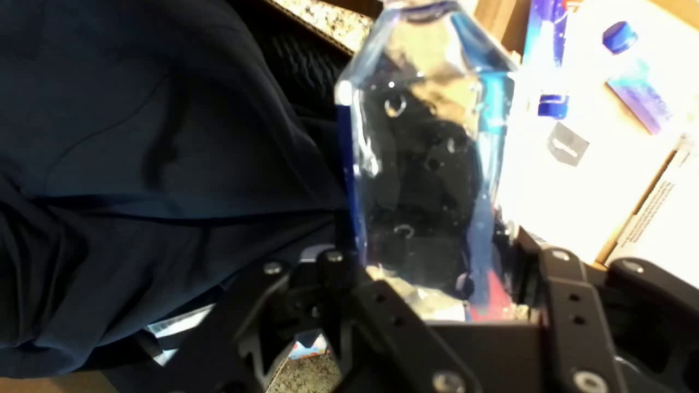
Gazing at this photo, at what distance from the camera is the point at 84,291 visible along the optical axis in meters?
0.317

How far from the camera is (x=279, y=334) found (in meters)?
0.116

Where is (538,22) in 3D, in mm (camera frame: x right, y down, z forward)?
(214, -201, 459)

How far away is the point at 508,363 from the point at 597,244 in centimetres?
54.3

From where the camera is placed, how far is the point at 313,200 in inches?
12.85

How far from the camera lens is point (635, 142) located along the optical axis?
20.13 inches

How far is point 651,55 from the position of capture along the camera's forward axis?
478 mm

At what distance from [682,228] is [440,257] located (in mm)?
587

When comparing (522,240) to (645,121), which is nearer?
(522,240)

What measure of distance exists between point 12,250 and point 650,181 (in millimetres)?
692

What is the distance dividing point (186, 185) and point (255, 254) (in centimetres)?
7.6

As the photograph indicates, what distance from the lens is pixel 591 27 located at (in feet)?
1.531

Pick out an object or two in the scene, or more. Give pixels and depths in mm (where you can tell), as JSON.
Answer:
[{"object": "blue cap", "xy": [620, 37], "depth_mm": 443}, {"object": "bottle", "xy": [425, 164]}]

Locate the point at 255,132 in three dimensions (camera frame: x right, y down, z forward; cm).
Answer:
(-7.7, -5.2, 31.9)

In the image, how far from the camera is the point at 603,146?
0.502m

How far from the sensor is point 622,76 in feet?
1.587

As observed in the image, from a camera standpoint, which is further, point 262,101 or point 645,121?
point 645,121

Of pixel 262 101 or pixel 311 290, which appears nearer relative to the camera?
pixel 311 290
